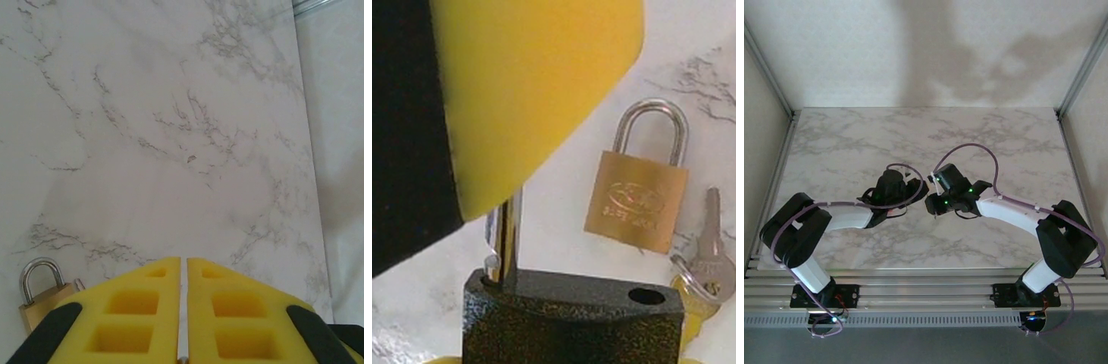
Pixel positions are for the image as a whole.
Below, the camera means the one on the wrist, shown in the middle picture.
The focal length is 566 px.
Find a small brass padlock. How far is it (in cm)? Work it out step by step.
Position in the image: (634, 195)
Opposite edges: (625, 242), (661, 101)
Apparent size = √((661 - 625)² + (242 - 101)²) = 146 px
Actual size ≈ 4.2 cm
Distance = focal length · actual size / apparent size = 566 · 4.2 / 146 = 16.3 cm
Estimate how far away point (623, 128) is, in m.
0.164
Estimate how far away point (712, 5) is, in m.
0.164
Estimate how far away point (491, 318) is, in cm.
8.1
